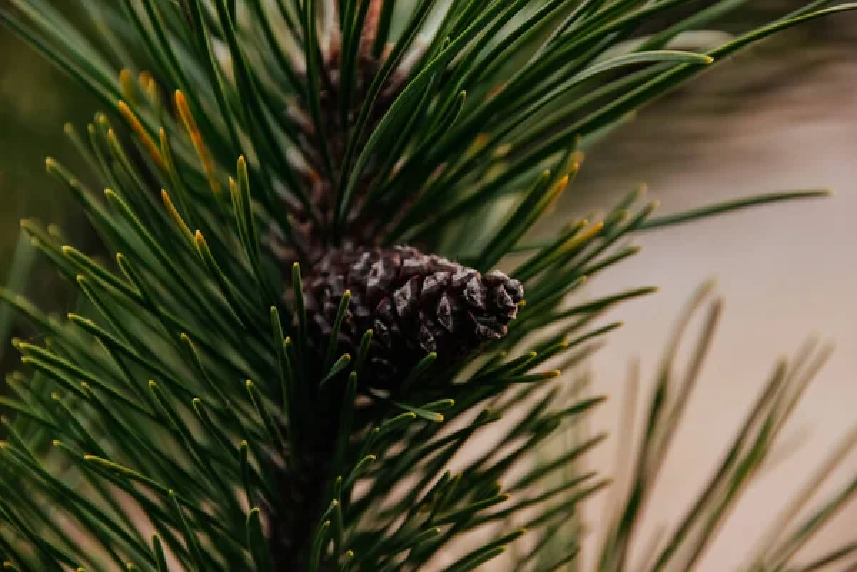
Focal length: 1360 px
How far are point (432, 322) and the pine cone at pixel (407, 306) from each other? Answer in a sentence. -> The distance is about 0.7 centimeters.
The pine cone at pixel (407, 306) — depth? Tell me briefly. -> 29.0 centimeters.
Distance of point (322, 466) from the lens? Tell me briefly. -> Roughly 32.1 centimeters from the viewpoint.
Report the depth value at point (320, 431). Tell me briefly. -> 31.7 centimeters or so.
